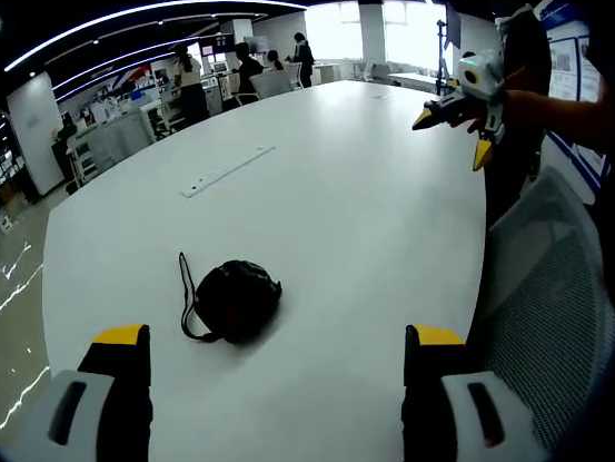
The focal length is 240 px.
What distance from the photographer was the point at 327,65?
485.4 centimetres

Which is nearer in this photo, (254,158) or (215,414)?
(215,414)

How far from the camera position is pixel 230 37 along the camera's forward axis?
9.328 ft

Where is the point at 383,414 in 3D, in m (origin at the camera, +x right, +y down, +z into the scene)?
(0.082, 0.188, 0.178)

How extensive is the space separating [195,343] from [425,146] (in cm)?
75.5

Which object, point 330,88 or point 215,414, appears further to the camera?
point 330,88

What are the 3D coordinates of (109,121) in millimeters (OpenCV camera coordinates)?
(-1352, -748, 1058)

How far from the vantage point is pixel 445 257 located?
32.3 cm

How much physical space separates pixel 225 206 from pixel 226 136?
0.457m

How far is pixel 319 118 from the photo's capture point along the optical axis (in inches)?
33.64

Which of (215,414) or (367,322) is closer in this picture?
(215,414)

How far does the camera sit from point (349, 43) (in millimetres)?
4559

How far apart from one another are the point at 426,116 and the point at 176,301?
0.476m

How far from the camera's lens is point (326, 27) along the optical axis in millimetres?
4529

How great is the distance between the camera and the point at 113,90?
362.8 cm

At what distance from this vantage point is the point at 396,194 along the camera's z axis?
45.0 cm

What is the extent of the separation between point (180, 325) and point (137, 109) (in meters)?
1.693

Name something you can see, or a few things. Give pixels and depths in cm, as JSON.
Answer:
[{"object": "tape measure", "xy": [236, 298], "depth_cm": 21.1}]
